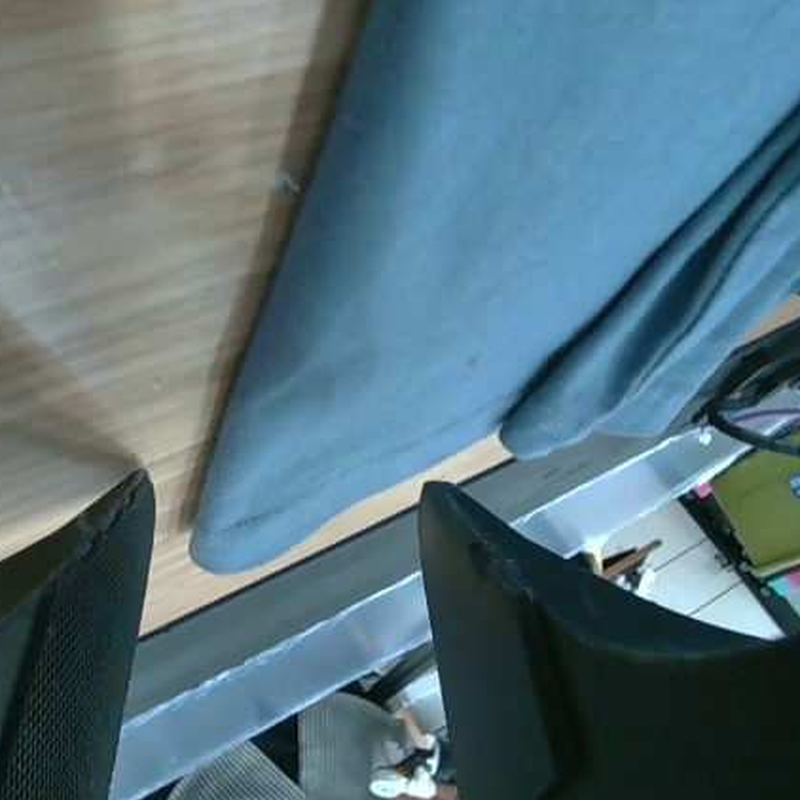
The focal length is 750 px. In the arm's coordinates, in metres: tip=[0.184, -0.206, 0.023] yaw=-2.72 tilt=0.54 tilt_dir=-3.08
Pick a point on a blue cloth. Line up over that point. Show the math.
Blue cloth: at (594, 156)
Where the gripper would land: (270, 455)
Gap right in the image ≈ 0.065 m
Gap up in the image ≈ 0.051 m
Image right, in the arm's axes = (cos(yaw), sin(yaw)) = (cos(-2.72), sin(-2.72)) = (-0.912, -0.409)
Image up, in the arm's axes = (-sin(yaw), cos(yaw)) = (0.409, -0.912)
Move = gap right · image right + gap up · image up = 0.065 · (-0.912, -0.409) + 0.051 · (0.409, -0.912) = (-0.038, -0.073) m
Goal = tip + move = (0.184, -0.206) + (-0.038, -0.073) = (0.146, -0.279) m
Distance to move = √((-0.038)² + (-0.073)²) = 0.082 m
Lined up before the move (within 0.02 m)? 0.082 ≥ 0.02, so no
